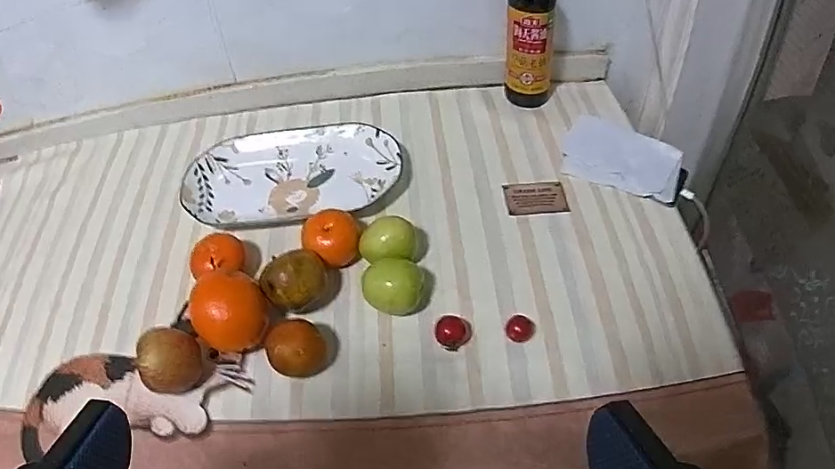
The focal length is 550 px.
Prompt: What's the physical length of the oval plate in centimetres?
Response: approx. 29 centimetres

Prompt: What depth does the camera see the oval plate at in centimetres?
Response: approx. 71 centimetres

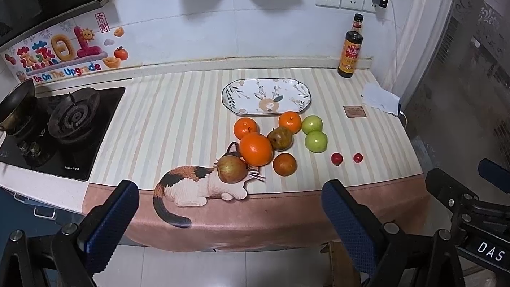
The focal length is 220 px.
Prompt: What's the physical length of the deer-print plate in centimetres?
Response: approx. 29 centimetres

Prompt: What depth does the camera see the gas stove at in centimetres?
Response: approx. 66 centimetres

